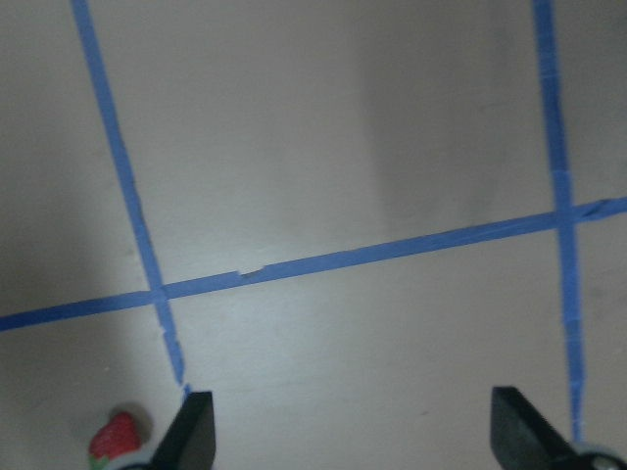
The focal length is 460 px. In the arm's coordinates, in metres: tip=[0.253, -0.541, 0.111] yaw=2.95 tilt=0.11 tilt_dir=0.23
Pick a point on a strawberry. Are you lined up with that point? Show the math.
Strawberry: at (116, 440)
Going straight down, the gripper lands at: (356, 302)
Offset right in the image ≈ -0.154 m
Offset up in the image ≈ -0.088 m
Image right, in the arm's axes = (cos(yaw), sin(yaw)) = (cos(2.95), sin(2.95)) = (-0.982, 0.190)
Image up, in the arm's axes = (-sin(yaw), cos(yaw)) = (-0.190, -0.982)
Move = offset right · image right + offset up · image up = -0.154 · (-0.982, 0.190) + (-0.088) · (-0.190, -0.982) = (0.168, 0.057) m
Goal = tip + move = (0.253, -0.541) + (0.168, 0.057) = (0.421, -0.484) m
Distance to move = √(0.168² + 0.057²) = 0.177 m
Lined up (within 0.02 m)? 0.177 ≥ 0.02, so no
